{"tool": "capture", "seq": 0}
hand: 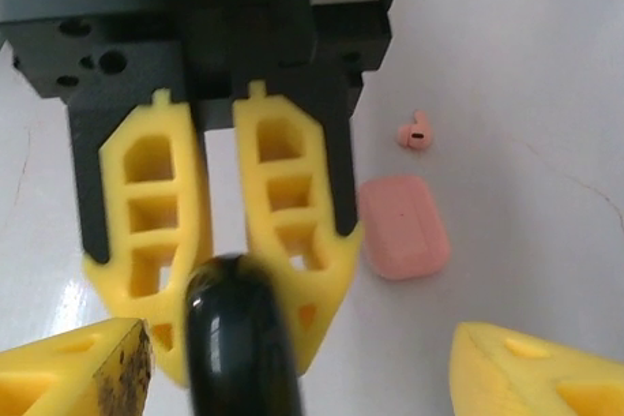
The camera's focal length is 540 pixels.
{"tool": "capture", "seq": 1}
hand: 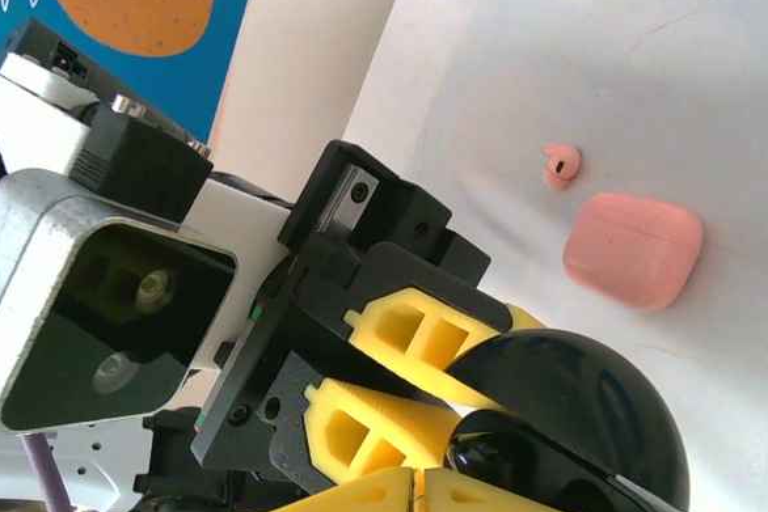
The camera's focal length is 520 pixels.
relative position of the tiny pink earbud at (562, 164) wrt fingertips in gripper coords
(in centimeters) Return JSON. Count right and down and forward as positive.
{"right_cm": 8, "down_cm": -2, "forward_cm": 20}
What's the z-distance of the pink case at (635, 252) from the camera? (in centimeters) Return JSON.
{"value_cm": 21}
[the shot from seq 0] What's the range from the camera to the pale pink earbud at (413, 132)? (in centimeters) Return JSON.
{"value_cm": 33}
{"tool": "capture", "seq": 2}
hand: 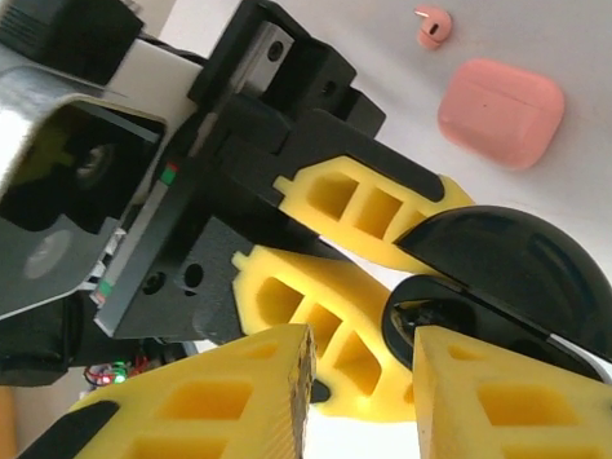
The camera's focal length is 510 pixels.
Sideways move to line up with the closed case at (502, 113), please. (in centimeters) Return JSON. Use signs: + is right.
{"right_cm": 6}
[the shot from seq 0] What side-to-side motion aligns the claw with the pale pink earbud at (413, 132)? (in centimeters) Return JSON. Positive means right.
{"right_cm": 7}
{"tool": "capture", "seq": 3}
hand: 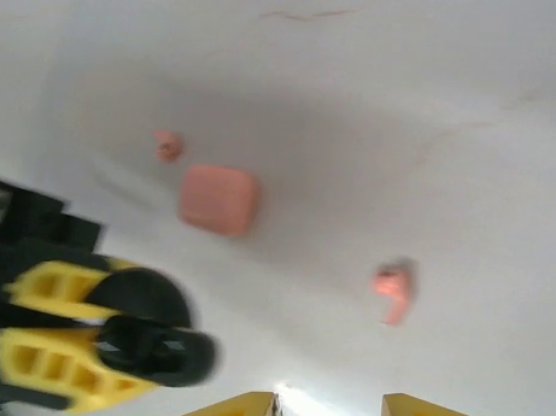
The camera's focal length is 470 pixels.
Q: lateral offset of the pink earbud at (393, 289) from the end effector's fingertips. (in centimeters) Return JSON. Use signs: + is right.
{"right_cm": 4}
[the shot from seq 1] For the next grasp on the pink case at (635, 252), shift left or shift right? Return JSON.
{"value": "right"}
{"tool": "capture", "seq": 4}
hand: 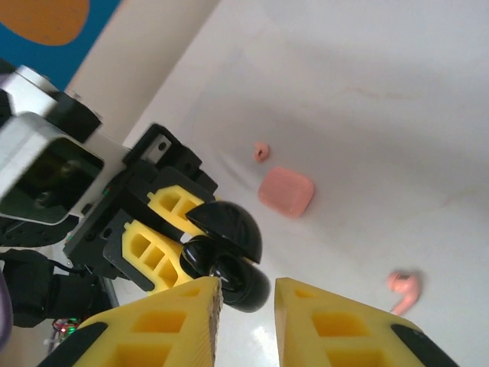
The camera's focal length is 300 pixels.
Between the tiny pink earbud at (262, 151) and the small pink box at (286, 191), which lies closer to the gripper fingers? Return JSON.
{"value": "small pink box"}
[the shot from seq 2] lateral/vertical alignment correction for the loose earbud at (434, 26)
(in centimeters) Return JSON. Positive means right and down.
{"right_cm": 4, "down_cm": -2}
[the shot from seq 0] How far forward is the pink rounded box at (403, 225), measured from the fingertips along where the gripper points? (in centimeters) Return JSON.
{"value_cm": 17}
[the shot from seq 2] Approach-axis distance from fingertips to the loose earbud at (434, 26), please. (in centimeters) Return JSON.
{"value_cm": 22}
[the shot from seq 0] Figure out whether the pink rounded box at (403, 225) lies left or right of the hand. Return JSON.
{"value": "right"}
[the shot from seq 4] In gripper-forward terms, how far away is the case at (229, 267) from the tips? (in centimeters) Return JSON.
{"value_cm": 3}
